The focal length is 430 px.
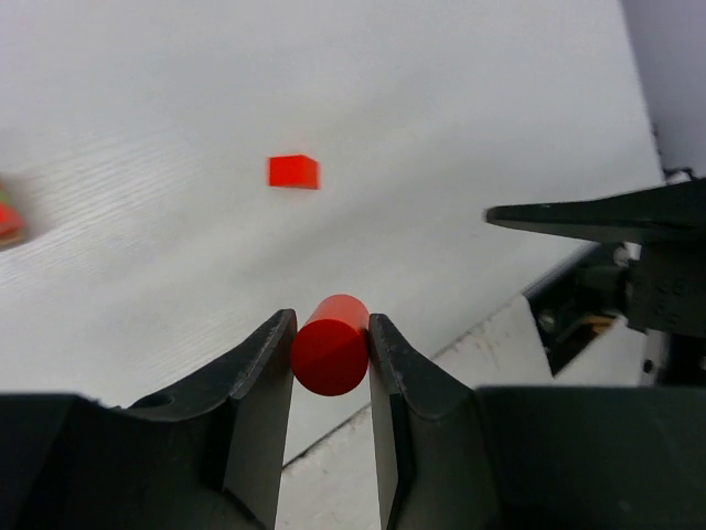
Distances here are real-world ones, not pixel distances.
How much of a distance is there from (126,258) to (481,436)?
0.346m

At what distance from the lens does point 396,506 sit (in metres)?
0.074

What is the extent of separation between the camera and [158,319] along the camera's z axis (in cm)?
34.1

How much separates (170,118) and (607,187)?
0.549 meters

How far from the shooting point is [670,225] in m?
0.147

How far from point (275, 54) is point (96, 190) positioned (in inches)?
7.36

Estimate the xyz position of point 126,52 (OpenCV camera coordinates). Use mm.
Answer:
(-168, -166, 323)

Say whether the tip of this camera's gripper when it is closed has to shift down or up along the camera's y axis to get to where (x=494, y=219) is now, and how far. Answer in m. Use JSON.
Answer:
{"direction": "up", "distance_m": 0.039}

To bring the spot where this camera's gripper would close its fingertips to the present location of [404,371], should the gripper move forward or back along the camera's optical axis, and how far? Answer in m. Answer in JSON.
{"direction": "back", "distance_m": 0.059}

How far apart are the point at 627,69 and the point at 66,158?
2.249 ft

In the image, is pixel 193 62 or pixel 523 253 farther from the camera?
pixel 523 253

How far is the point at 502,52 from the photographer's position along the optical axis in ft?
1.606

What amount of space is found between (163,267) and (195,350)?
0.238 feet

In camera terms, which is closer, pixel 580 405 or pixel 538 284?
pixel 580 405

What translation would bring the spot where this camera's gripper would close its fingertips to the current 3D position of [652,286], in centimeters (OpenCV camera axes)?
(13.9, -1.0, 3.8)

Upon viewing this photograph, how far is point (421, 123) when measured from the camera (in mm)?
444

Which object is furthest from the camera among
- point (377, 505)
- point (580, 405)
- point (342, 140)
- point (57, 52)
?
point (377, 505)

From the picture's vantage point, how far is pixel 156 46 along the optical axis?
0.332 meters

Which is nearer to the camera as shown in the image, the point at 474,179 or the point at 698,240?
the point at 698,240

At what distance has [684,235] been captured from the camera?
150 millimetres

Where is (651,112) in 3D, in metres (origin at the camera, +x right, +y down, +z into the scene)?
(0.469, -0.247, 0.659)

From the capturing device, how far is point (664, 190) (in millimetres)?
149

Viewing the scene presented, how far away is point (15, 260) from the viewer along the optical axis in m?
0.298

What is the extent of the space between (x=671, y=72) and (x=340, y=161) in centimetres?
55.1

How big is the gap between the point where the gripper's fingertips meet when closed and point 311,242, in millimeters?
252

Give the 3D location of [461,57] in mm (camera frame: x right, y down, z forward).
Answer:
(123, -232, 464)

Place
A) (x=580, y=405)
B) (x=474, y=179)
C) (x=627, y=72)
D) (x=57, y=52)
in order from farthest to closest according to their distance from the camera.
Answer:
(x=627, y=72) > (x=474, y=179) > (x=57, y=52) > (x=580, y=405)
